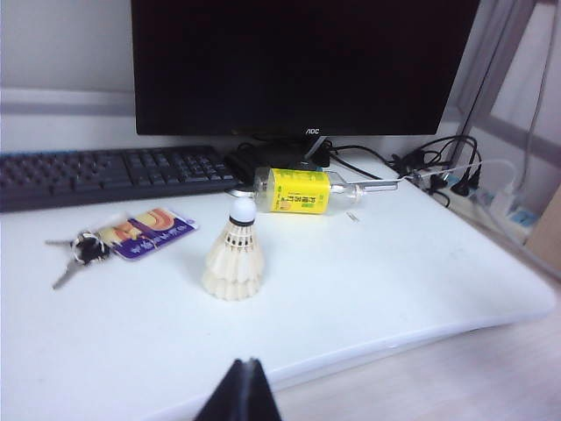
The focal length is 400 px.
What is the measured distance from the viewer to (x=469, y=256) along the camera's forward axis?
58.0 centimetres

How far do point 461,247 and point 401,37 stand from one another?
0.338m

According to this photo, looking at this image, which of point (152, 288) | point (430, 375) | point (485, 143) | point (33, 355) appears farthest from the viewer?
point (485, 143)

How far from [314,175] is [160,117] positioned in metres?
0.230

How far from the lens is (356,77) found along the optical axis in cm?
63.4

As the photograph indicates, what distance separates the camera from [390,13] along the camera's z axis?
0.598m

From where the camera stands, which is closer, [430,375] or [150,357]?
[150,357]

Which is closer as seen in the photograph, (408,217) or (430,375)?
(430,375)

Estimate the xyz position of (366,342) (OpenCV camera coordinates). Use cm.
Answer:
(8.1, 13.4, 40.7)

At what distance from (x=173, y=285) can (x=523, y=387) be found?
421 mm

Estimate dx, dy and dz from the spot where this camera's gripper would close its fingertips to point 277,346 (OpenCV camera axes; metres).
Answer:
(-0.001, 0.092, 0.288)

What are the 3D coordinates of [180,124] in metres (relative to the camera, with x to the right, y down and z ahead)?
(-0.153, -0.123, 0.567)

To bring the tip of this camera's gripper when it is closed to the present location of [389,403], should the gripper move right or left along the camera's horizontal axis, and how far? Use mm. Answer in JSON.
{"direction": "right", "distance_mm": 115}

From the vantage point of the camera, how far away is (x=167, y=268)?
0.451 m

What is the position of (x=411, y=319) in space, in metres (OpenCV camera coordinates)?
(0.138, 0.121, 0.446)

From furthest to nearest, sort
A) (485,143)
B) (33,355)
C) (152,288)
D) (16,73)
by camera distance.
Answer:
(485,143) > (16,73) > (152,288) > (33,355)

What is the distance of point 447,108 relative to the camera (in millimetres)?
922

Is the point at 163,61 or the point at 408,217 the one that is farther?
the point at 408,217

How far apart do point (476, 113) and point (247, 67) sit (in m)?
0.615

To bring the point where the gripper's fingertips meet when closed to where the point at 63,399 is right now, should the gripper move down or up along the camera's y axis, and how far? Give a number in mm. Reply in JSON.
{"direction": "down", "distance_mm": 106}

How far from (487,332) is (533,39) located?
0.622 m

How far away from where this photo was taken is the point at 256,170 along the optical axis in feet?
1.958

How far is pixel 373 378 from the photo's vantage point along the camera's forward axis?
17.34 inches

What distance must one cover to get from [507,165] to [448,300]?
1.698 feet

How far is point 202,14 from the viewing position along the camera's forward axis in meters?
0.503

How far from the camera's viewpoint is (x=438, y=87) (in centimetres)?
70.9

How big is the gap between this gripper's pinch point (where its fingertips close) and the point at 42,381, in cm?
30.3
